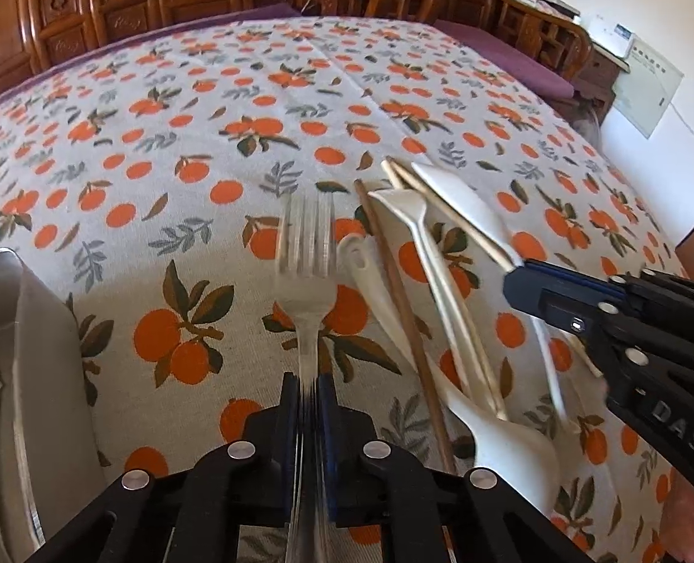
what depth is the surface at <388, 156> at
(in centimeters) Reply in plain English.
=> About 23.2cm from the camera.
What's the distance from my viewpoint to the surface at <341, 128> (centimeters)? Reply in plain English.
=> The camera is 24.9cm from the surface at <341, 128>.
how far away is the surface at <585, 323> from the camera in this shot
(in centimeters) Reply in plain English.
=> I'd say 10.2cm.
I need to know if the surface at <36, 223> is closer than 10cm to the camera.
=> No
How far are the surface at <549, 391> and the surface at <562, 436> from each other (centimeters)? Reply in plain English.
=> Looks like 2.6cm.
